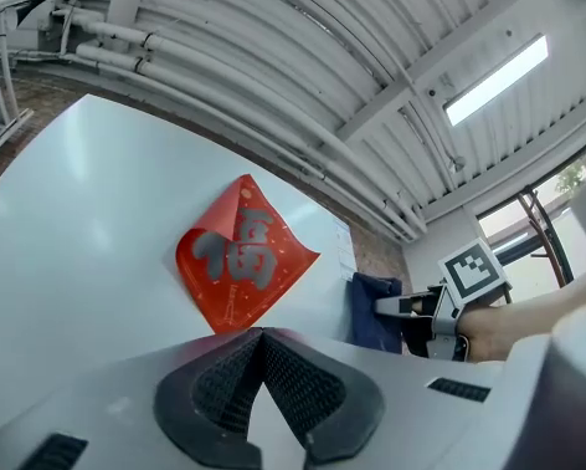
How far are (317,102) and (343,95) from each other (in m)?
0.219

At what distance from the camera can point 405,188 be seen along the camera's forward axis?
7.383 ft

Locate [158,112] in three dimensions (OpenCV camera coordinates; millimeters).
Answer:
(-843, -817, 900)

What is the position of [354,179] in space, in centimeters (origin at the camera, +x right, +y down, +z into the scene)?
(54.7, -48.2, 162.4)

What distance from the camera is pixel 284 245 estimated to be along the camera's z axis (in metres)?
0.231

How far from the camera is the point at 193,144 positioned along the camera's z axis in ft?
0.677

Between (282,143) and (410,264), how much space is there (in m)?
2.496

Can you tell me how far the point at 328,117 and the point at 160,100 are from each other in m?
1.318

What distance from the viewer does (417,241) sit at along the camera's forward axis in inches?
103.91

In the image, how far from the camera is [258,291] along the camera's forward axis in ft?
0.592

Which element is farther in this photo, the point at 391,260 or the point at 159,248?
the point at 391,260

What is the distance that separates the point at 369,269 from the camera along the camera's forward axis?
1760 mm

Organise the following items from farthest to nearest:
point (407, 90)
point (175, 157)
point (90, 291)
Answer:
point (407, 90)
point (175, 157)
point (90, 291)

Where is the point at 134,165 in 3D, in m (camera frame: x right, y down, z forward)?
(-0.158, -0.073, 0.144)

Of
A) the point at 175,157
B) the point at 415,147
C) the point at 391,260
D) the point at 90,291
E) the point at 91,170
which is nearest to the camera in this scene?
the point at 90,291

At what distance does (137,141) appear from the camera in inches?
6.06

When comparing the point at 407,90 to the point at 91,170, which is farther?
the point at 407,90

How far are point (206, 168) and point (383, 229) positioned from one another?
257.2 cm

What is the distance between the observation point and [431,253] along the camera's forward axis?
96.05 inches

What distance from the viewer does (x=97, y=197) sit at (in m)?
0.110

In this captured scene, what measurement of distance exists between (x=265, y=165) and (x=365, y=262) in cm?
124.7

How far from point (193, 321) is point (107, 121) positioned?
0.804 ft

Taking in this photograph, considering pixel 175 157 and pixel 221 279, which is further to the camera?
pixel 175 157
